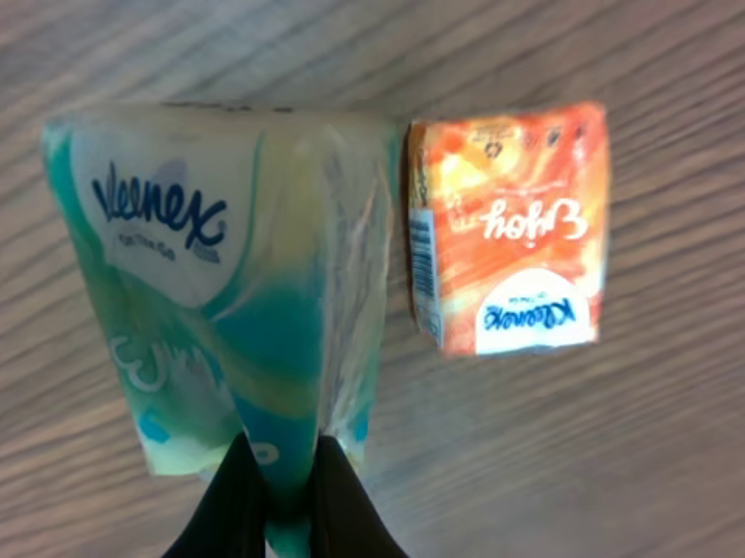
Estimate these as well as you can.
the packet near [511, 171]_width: 5.7 cm
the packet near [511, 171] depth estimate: 14.1 cm
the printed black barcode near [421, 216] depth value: 14.9 cm
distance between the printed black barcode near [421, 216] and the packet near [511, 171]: 2.8 cm
